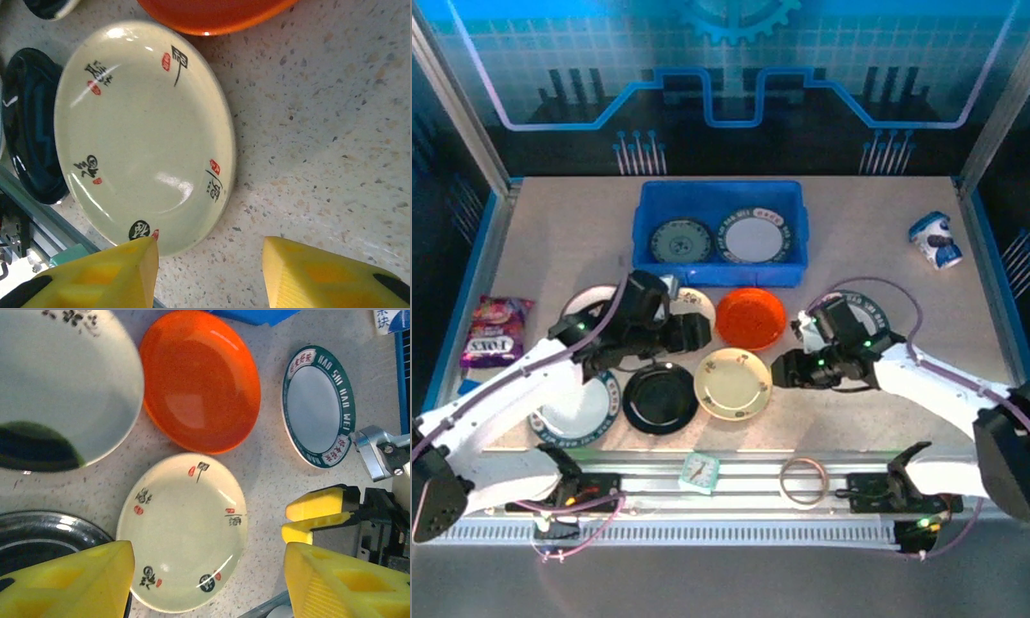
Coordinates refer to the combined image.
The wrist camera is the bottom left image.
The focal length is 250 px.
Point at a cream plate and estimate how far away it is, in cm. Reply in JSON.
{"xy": [183, 528], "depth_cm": 26.2}
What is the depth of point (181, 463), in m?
0.248
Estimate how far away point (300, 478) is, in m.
0.365
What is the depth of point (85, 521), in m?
0.207
